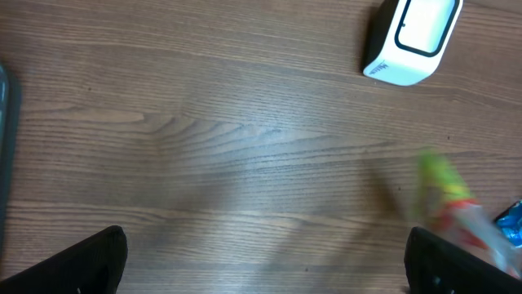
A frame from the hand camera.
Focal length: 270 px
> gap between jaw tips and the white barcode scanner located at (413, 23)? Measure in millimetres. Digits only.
374
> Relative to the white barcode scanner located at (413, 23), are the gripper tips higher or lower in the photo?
lower
